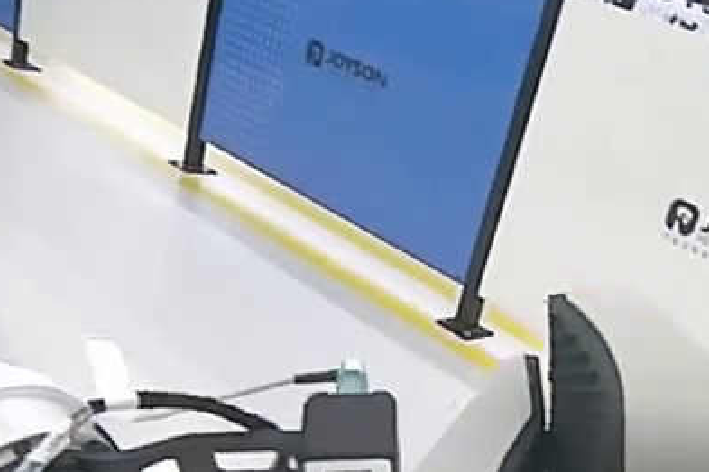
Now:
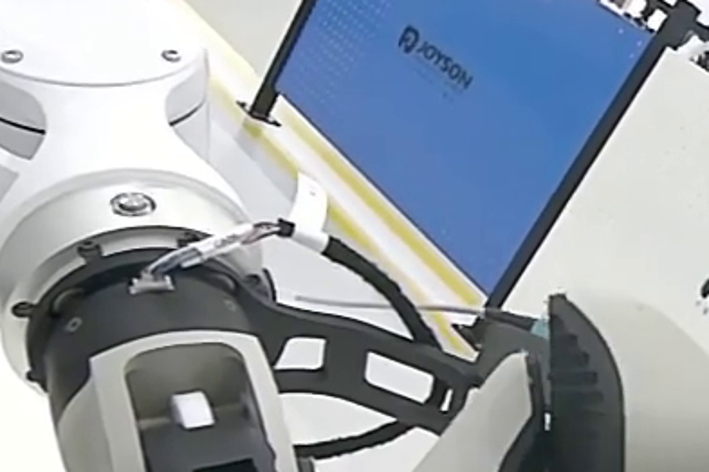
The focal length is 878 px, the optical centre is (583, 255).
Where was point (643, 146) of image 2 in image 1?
[572, 99]
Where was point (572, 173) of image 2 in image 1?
[512, 144]
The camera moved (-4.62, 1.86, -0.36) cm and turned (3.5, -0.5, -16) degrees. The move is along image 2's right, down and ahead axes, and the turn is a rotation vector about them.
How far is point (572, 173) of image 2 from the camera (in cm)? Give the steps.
Match in image 1: (512, 144)
Lens distortion: small
Corrected for the turn = (512, 144) rotated by (-3.5, 0.5, 16) degrees = (546, 183)
Shift in x = 546 - 572 = -26 px
Pixels from centre = 546 - 583 = -37 px
Depth = (focal length * move right - pixels from centre * move ahead) / shift = (878 * (-4.62) - (-37) * (-0.36)) / (-26) = (-4056.36 - 13.32) / (-26) = -4069.68 / (-26) = 156.5 cm
